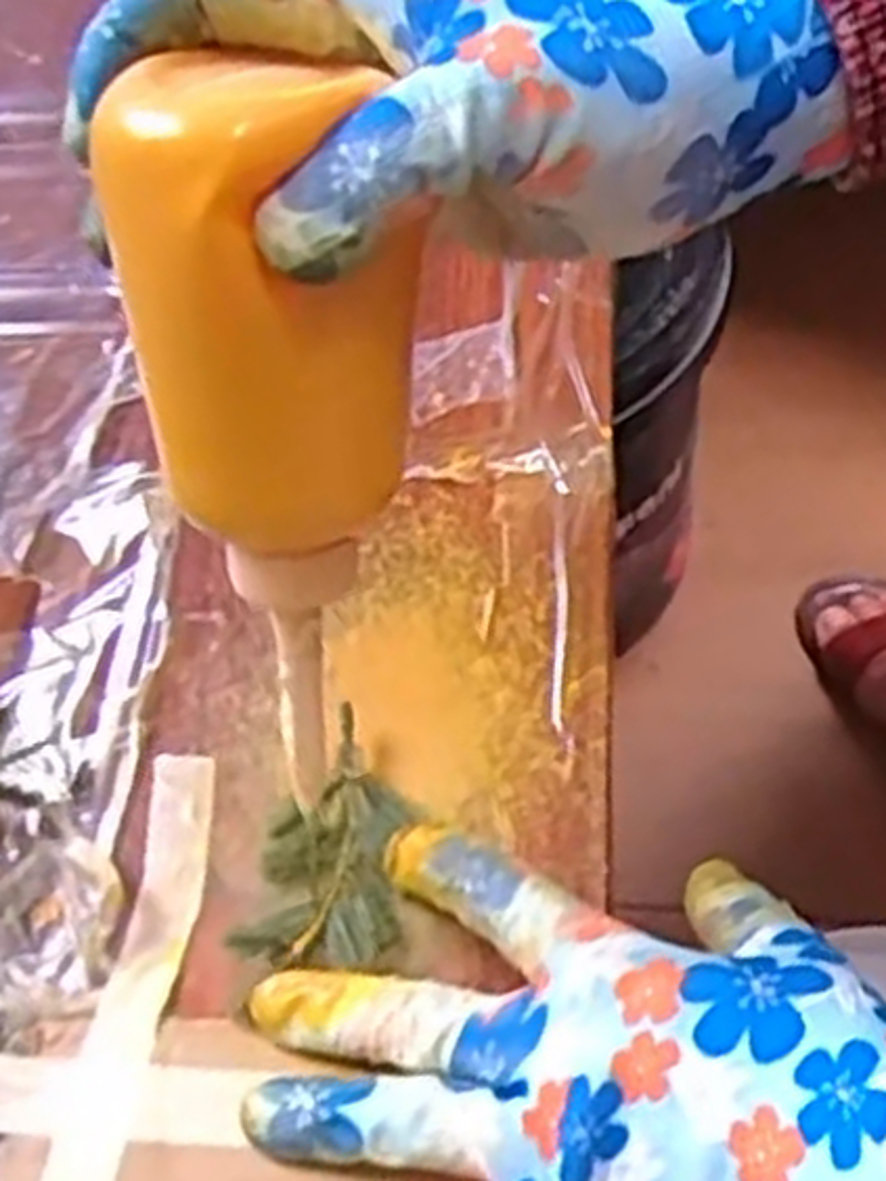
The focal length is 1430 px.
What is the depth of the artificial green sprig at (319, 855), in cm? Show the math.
Edges: (349, 705), (254, 960)
True size ≈ 7.7 cm
Apparent size = √((349 - 254)² + (960 - 705)²) = 272 px
Depth = focal length × true size / apparent size = 1430 × 7.7 / 272 = 40.5 cm
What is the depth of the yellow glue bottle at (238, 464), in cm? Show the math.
Edges: (136, 63), (315, 799)
True size ≈ 17.0 cm
Apparent size = √((315 - 136)² + (799 - 63)²) = 757 px
Depth = focal length × true size / apparent size = 1430 × 17.0 / 757 = 32.1 cm
